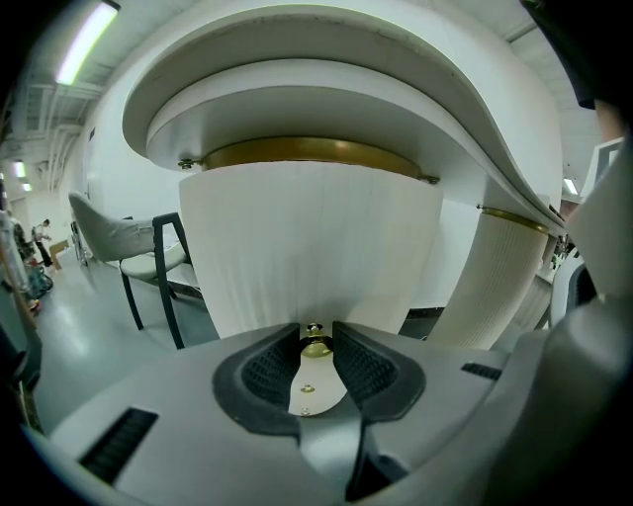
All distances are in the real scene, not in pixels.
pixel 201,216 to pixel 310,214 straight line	9 cm
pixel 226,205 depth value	9 cm
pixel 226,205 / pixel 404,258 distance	14 cm
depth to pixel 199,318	71 cm
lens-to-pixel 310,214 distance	9 cm
